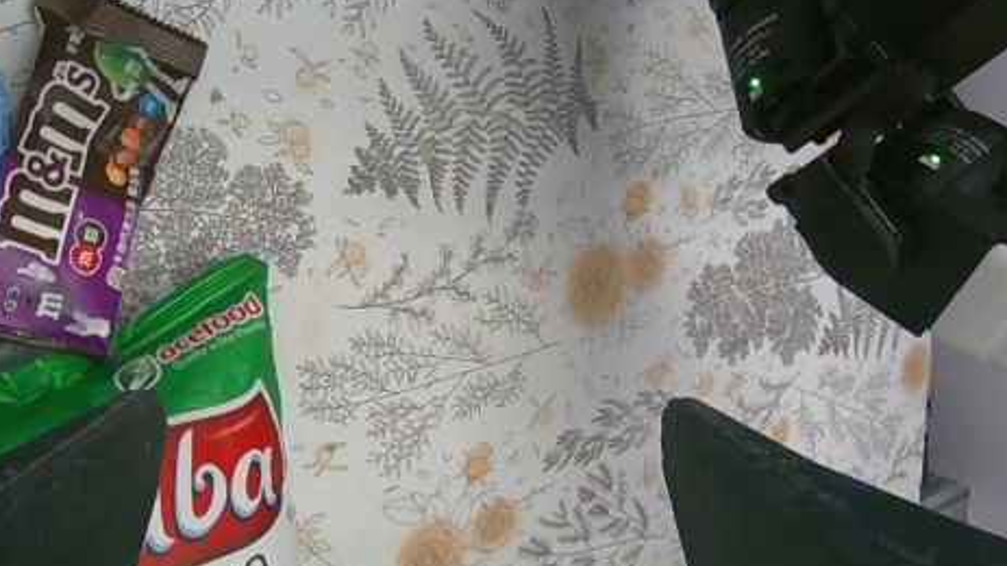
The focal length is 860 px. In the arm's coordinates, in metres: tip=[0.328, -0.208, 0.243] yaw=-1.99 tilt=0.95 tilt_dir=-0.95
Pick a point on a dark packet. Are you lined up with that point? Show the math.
Dark packet: at (40, 281)
Going straight down, the gripper lands at: (113, 315)
Gap right in the picture: about -0.024 m
Gap up in the picture: about 0.012 m
Picture right, in the arm's axes = (cos(yaw), sin(yaw)) = (cos(-1.99), sin(-1.99)) = (-0.407, -0.913)
Picture up, in the arm's axes = (-sin(yaw), cos(yaw)) = (0.913, -0.407)
Move = gap right * picture right + gap up * picture up = -0.024 * (-0.407, -0.913) + 0.012 * (0.913, -0.407) = (0.021, 0.017) m
Target = tip + move = (0.328, -0.208) + (0.021, 0.017) = (0.349, -0.191) m
Distance to move = sqrt(0.021^2 + 0.017^2) = 0.027 m
Lined up (within 0.02 m)? 0.027 >= 0.02, so no
